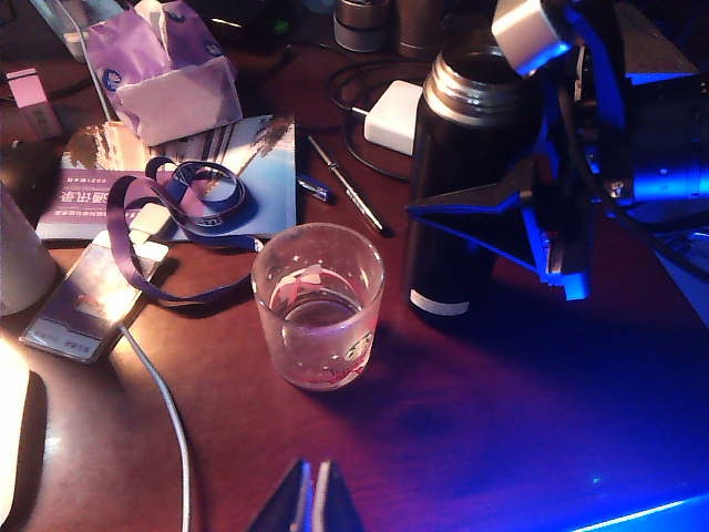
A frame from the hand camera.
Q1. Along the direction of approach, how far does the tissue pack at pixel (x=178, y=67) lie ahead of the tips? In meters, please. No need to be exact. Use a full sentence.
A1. Depth-wise, along the approach, the tissue pack at pixel (x=178, y=67) lies in front of the fingers by 0.39 m.

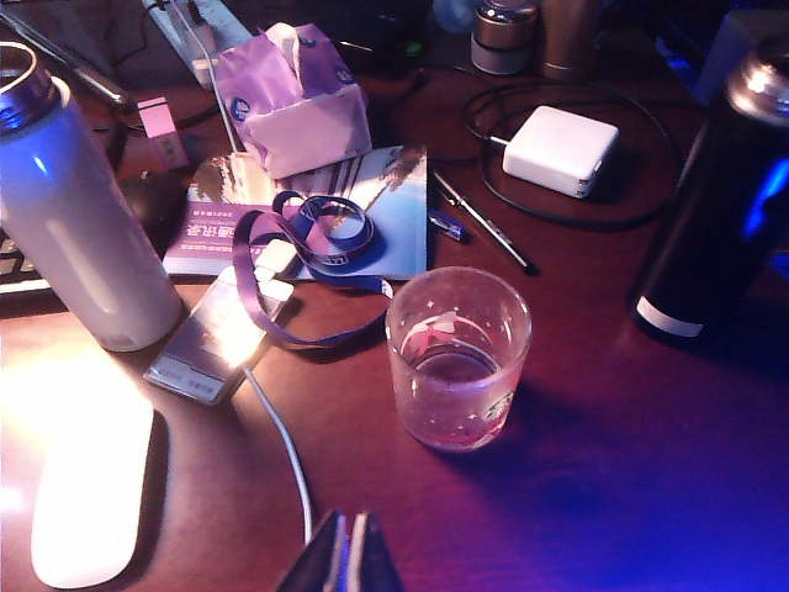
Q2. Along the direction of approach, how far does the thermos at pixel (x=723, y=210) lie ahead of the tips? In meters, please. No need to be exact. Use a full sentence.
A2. Depth-wise, along the approach, the thermos at pixel (x=723, y=210) lies in front of the fingers by 0.22 m.

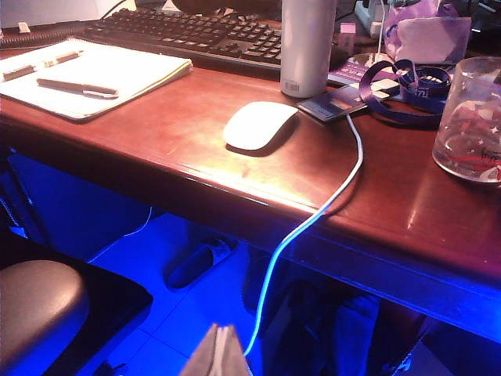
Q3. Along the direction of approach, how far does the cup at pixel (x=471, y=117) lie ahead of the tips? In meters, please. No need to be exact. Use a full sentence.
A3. Depth-wise, along the approach, the cup at pixel (x=471, y=117) lies in front of the fingers by 0.23 m.

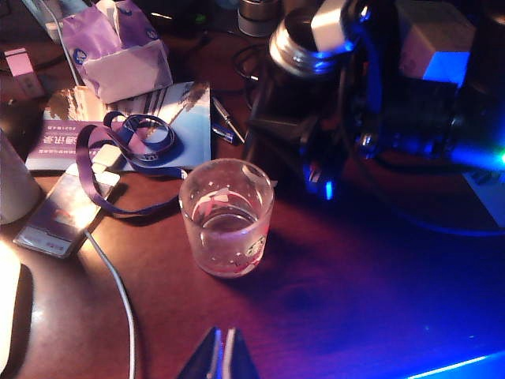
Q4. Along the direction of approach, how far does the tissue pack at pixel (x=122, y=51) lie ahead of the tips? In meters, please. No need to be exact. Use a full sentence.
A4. Depth-wise, along the approach, the tissue pack at pixel (x=122, y=51) lies in front of the fingers by 0.38 m.

